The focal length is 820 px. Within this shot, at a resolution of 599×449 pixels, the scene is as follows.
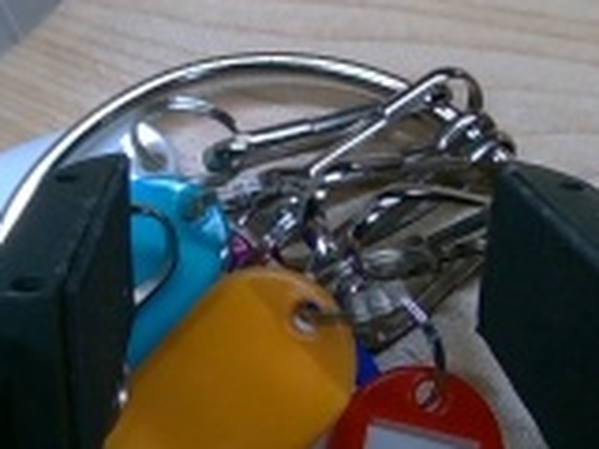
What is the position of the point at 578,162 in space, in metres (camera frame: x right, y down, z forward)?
(0.043, -0.010, 0.129)

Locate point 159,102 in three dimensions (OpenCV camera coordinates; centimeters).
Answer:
(-2.3, -2.0, 13.1)

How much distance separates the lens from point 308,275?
10.2cm

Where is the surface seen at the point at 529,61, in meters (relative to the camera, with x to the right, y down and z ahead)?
(0.038, -0.027, 0.136)

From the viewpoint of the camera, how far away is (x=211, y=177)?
0.12 metres

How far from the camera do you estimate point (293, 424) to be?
0.10 m

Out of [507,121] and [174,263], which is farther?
[507,121]

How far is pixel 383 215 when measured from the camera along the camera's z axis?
116 mm

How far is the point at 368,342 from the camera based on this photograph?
0.10 m

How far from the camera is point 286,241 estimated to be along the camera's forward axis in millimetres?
107

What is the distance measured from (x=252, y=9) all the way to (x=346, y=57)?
0.061 ft

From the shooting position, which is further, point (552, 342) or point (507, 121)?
point (507, 121)

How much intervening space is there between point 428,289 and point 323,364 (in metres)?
0.03

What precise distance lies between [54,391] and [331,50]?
85 mm

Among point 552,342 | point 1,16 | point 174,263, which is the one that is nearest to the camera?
point 552,342

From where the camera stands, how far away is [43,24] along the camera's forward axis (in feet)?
0.45

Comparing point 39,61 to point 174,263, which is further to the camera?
point 39,61

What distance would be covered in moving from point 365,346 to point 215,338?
20mm

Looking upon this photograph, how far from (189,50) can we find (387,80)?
0.110 feet

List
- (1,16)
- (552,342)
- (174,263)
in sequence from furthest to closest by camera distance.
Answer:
(1,16)
(174,263)
(552,342)

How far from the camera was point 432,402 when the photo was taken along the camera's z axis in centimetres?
10.2

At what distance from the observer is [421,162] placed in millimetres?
120

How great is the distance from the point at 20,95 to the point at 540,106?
8.5 cm
